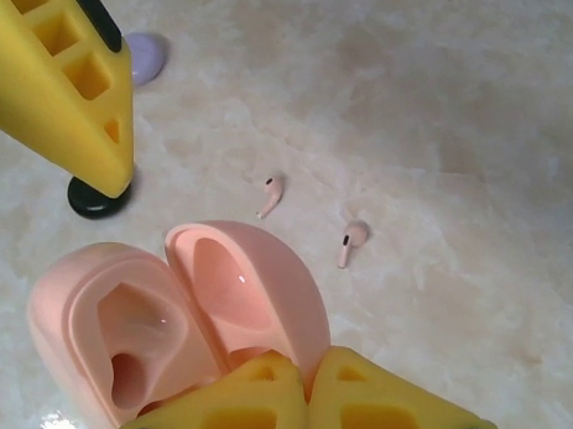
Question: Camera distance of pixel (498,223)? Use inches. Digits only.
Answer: 13.4

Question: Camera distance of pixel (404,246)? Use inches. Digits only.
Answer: 13.7

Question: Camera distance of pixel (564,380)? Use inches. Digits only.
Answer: 11.9

